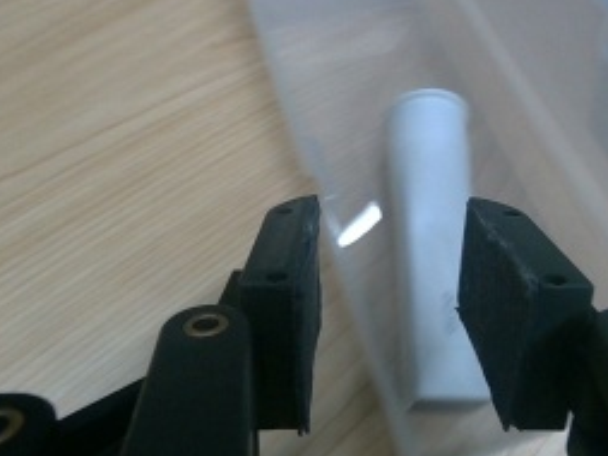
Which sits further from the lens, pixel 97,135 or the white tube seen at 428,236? pixel 97,135
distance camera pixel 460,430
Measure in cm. 12.9
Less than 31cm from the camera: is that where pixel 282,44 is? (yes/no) Yes.
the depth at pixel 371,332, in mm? 143
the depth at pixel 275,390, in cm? 7.9
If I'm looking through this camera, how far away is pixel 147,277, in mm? 153
